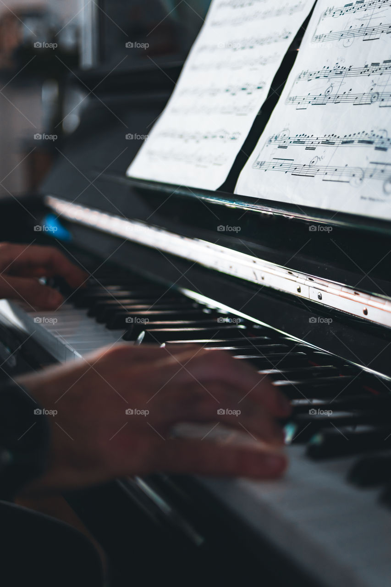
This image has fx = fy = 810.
Say how far the black piano key at column 161, row 325 is from pixel column 178, row 212. 21.1 centimetres.
Is pixel column 325, row 390 nearer the camera than pixel column 193, row 187, or is it the reverse? Pixel column 325, row 390.
Check if the black piano key at column 161, row 325 is closer to camera than pixel column 178, row 212. Return a boolean. True
Checking: how far is pixel column 230, row 384 from my camera right now? 52.0 centimetres.
Pixel column 230, row 384 is how far from pixel column 193, row 187? 32.1 centimetres.
